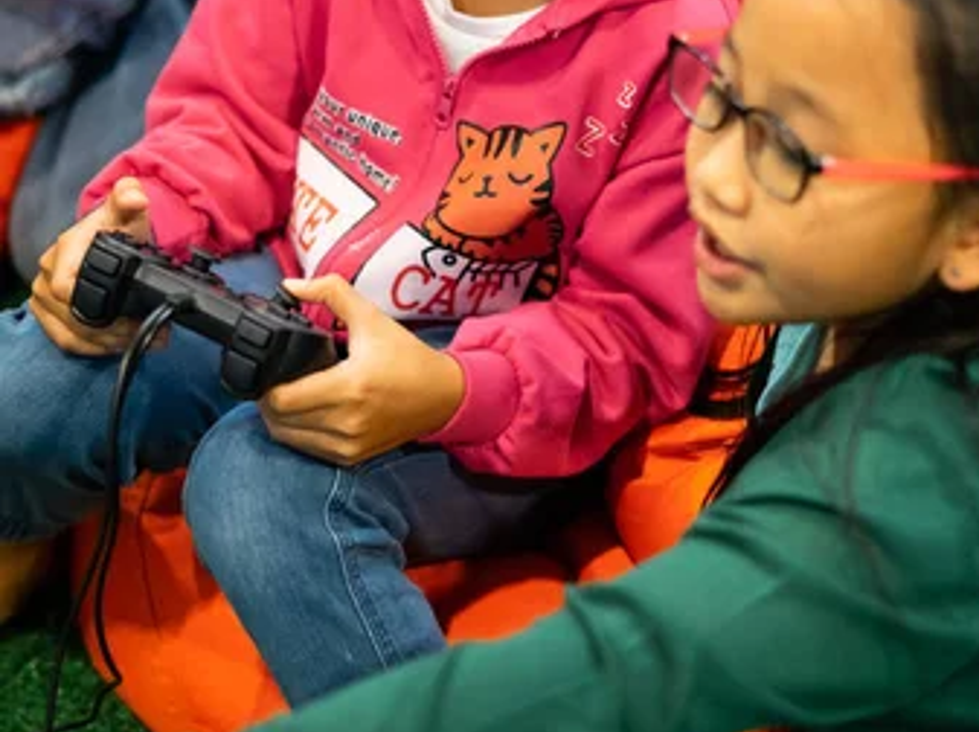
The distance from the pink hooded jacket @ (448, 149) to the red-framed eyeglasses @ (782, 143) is 0.35 m.
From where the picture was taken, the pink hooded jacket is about 1.61 m away.
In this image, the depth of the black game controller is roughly 1.51 m.
